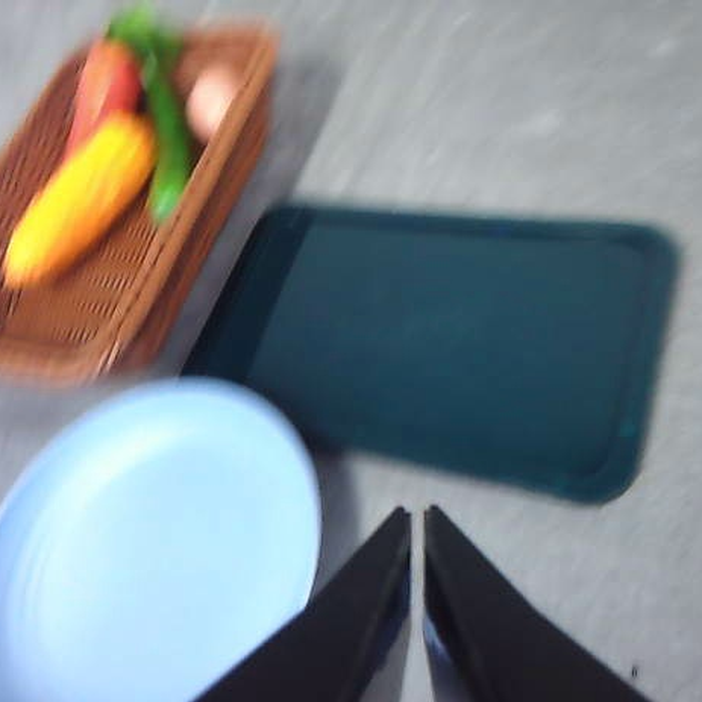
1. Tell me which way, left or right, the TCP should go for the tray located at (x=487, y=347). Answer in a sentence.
It's right for the tray located at (x=487, y=347).
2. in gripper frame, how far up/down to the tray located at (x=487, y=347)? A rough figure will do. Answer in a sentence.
Move 5 cm down.
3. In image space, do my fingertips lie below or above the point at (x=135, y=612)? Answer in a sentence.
In the camera image, the fingertips are above the point at (x=135, y=612).
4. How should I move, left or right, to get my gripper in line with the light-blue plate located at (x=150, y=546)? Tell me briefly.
Left.
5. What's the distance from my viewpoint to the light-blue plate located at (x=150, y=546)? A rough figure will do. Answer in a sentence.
The depth is 37 cm.
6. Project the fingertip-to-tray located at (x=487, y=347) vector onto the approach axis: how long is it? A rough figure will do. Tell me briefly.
Approx. 24 cm.
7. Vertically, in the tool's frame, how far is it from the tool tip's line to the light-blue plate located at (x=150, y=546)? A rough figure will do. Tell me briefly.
Around 16 cm down, I think.
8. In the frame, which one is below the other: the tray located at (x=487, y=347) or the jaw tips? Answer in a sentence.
The jaw tips appear below the tray located at (x=487, y=347) in the frame.
